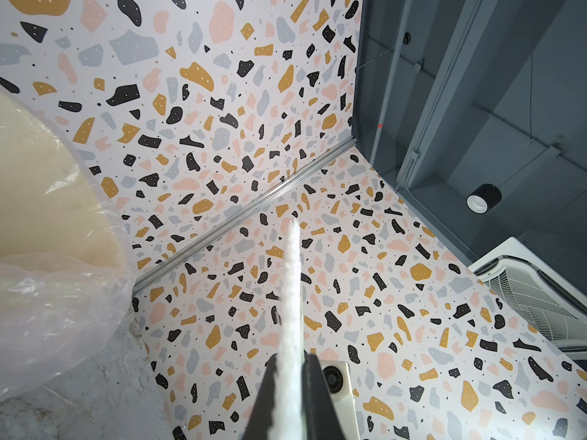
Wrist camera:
The estimated depth of point x=114, y=237 from the camera is 27 cm.
Measured from the camera, point x=461, y=27 sits behind point x=66, y=276 by 144 cm.
Comparing how far point x=303, y=267 and point x=72, y=227 are from the camera, the farther is point x=303, y=267.
The range from the camera to point x=229, y=372 is 69 cm.
The photo places point x=196, y=325 at a depth of 75 cm.
